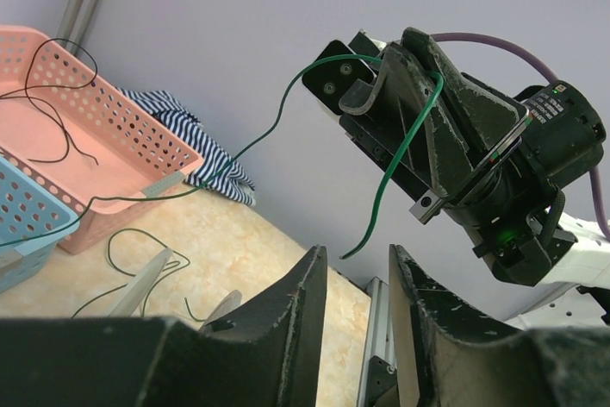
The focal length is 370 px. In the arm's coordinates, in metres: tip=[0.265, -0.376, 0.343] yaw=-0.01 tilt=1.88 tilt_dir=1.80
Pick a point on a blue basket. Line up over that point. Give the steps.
Blue basket: pixel (25, 213)
Going straight down, the gripper lands: below the picture
Offset right in the picture ≈ -0.213 m
Offset up in the picture ≈ 0.191 m
Picture right, in the arm's axes = (cos(yaw), sin(yaw)) = (cos(-0.01), sin(-0.01)) = (1.000, -0.010)
Picture up, in the arm's axes = (-sin(yaw), cos(yaw)) = (0.010, 1.000)
Move = offset right × picture right + offset up × picture up = -0.213 × (1.000, -0.010) + 0.191 × (0.010, 1.000) = (-0.211, 0.193) m
Target = tip + move = (0.265, -0.376) + (-0.211, 0.193) = (0.054, -0.183) m
Distance to move = √((-0.211)² + 0.193²) = 0.286 m
Lined up to begin with (within 0.02 m)? 0.286 ≥ 0.02, so no
